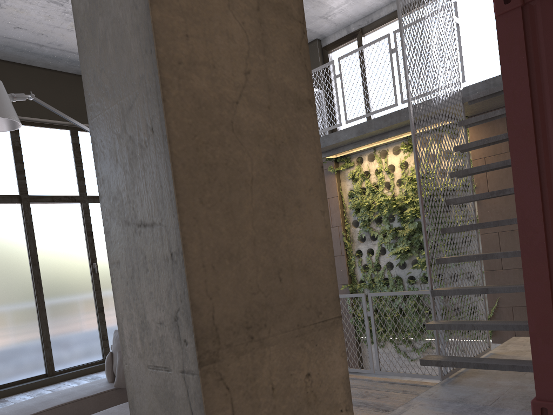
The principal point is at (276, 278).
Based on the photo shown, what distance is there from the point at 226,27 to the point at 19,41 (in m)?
7.34

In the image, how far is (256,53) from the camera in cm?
120

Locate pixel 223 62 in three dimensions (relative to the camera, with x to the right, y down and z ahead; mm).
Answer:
(-125, -510, 1117)

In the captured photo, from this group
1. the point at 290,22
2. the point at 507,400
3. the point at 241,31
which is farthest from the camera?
the point at 507,400

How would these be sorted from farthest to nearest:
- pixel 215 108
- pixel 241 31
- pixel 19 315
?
pixel 19 315
pixel 241 31
pixel 215 108

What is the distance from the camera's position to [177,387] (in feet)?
3.54

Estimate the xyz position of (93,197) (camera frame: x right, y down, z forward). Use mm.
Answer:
(-3259, -1446, 8417)

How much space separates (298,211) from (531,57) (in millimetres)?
2769

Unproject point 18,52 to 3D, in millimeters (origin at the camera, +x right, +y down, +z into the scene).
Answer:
(-3911, -3428, 7182)

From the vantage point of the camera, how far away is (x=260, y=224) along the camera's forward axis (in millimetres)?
1171

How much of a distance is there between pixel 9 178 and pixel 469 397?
23.9ft

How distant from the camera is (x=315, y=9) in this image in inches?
277

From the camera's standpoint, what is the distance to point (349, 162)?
26.2 feet

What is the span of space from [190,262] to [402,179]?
6841 millimetres

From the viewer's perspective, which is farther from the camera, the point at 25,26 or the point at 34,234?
the point at 34,234

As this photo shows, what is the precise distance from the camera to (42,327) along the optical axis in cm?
765

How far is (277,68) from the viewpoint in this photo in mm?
1253

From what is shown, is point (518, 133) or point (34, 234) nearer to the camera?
point (518, 133)

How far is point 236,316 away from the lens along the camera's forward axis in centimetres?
110

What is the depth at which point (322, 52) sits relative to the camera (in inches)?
317

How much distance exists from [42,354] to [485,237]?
6966 mm

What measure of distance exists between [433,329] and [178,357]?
3765mm

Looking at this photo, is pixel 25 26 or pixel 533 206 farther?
pixel 25 26
